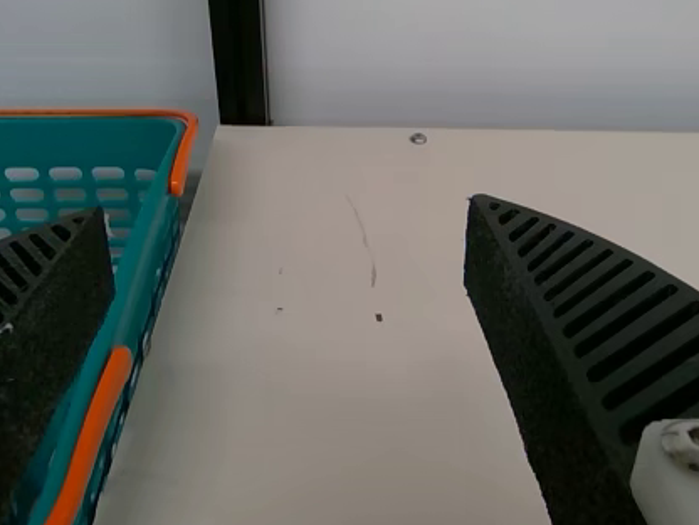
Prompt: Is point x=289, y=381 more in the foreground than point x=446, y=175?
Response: Yes.

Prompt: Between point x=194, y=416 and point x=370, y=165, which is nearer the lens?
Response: point x=194, y=416

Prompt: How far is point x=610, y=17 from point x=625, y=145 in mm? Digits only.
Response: 109

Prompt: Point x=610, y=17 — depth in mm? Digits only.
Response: 541

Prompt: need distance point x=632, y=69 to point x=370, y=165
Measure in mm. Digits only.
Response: 259

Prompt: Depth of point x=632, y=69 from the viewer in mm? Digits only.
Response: 572

